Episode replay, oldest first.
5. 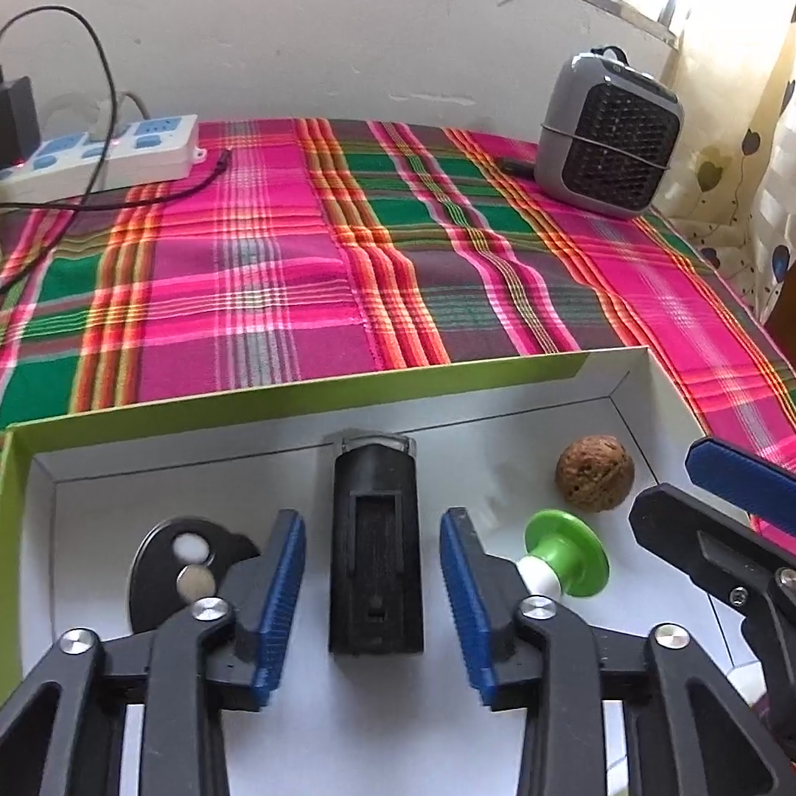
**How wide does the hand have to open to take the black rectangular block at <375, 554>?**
0.9 in

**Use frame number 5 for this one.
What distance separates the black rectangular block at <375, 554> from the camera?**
4.6 in

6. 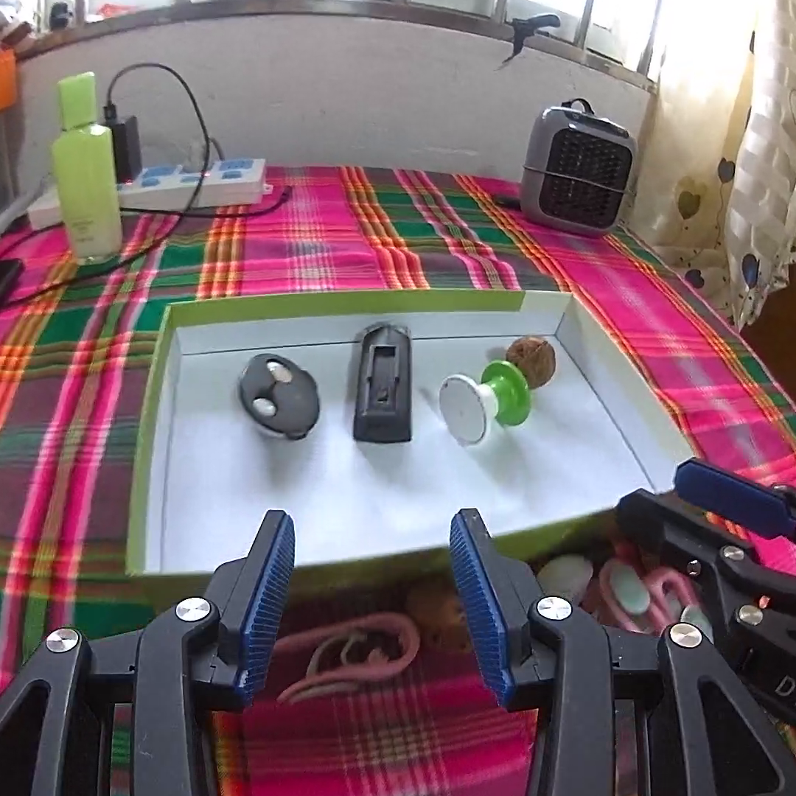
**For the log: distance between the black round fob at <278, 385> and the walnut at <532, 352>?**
5.1 in

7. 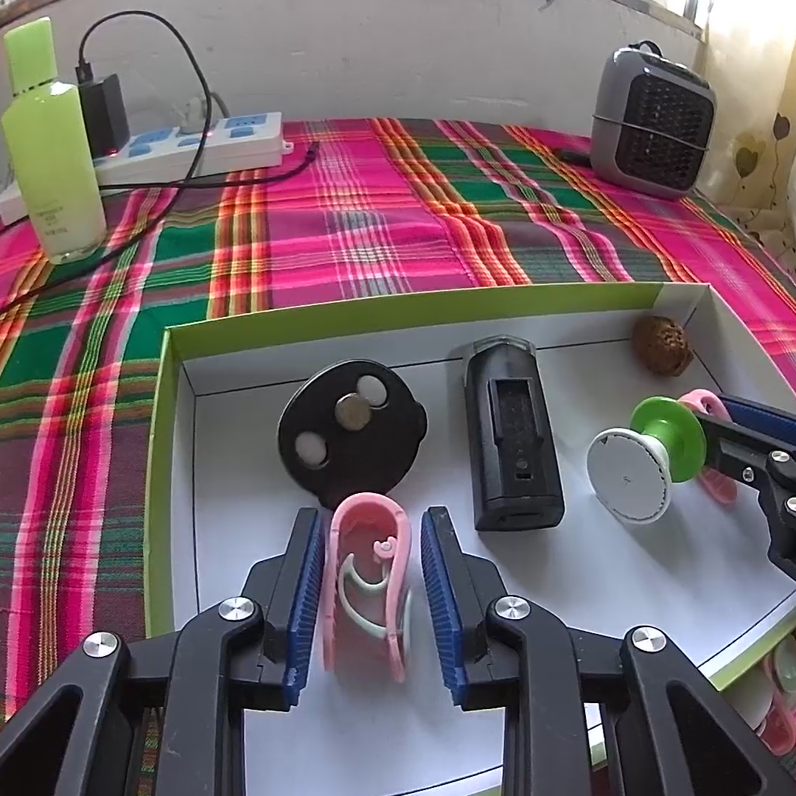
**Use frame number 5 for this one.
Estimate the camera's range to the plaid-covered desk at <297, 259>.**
8.4 in

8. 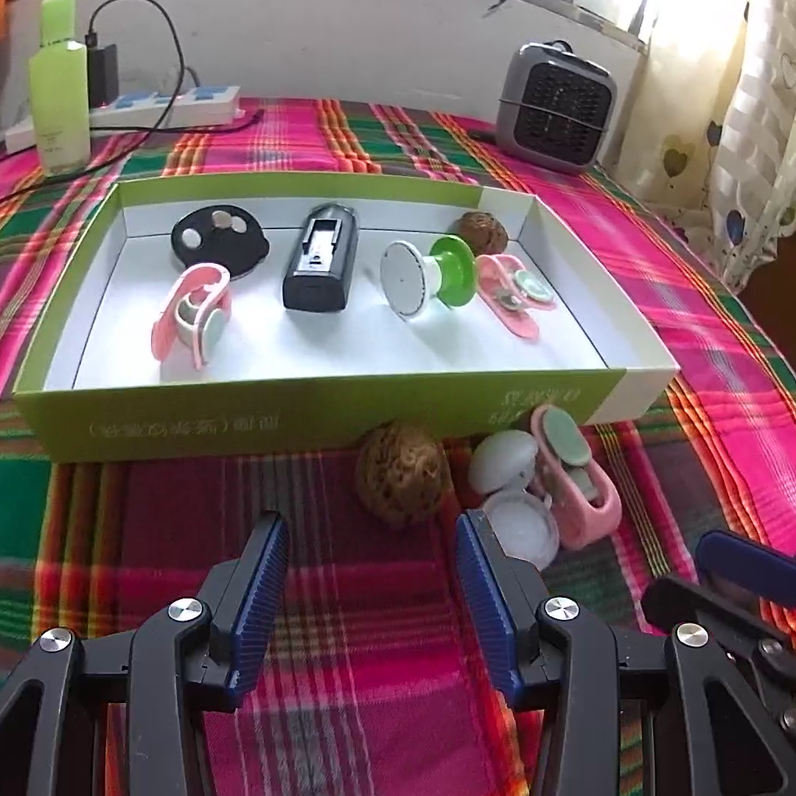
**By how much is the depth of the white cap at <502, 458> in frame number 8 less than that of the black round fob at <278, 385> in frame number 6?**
2.7 in

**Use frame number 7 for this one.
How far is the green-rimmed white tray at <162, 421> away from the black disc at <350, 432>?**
2.1 in

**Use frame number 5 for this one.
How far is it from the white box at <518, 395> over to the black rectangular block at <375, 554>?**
3.4 in

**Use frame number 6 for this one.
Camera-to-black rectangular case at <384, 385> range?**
8.1 in

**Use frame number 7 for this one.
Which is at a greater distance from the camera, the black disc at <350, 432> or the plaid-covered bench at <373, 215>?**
the plaid-covered bench

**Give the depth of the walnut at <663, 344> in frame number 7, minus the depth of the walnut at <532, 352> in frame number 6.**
-2.5 in

